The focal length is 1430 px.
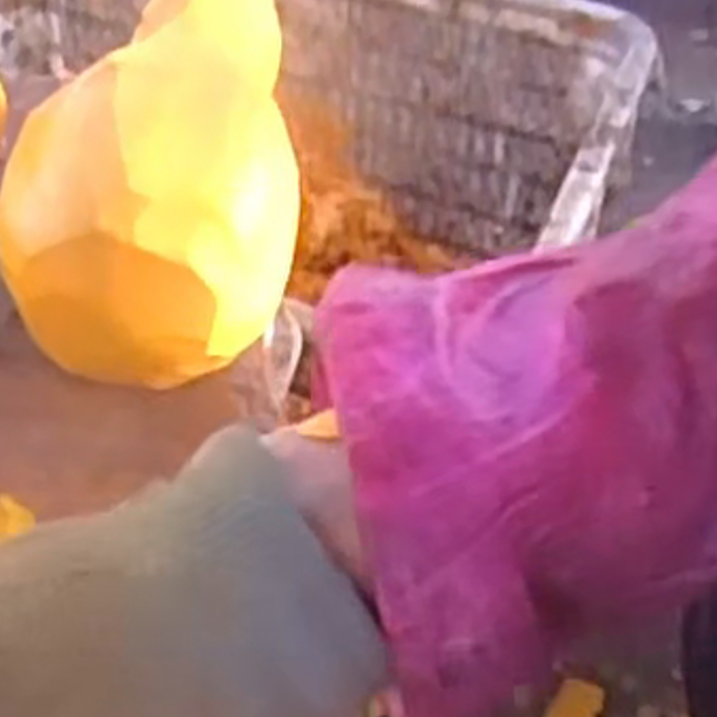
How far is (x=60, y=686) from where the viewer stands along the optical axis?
263mm

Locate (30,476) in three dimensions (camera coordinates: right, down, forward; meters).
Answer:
(-0.136, 0.049, 0.590)

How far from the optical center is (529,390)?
309mm

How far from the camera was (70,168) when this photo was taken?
542 mm

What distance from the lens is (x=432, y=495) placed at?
0.957 ft

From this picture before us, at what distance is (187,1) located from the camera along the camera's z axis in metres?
0.732

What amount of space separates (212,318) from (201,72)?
139 mm

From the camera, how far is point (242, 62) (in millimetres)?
649

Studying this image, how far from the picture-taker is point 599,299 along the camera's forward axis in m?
0.323

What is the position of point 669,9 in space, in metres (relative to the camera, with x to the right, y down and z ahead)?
(0.304, -0.343, 1.421)

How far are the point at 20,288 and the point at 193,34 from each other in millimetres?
187

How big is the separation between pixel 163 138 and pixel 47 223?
0.057 metres

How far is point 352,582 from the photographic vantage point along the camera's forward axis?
288mm

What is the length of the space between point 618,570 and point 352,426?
7.9 centimetres

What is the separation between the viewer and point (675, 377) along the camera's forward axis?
12.63 inches

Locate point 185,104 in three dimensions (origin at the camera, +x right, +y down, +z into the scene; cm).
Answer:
(-7.1, -10.4, 58.1)
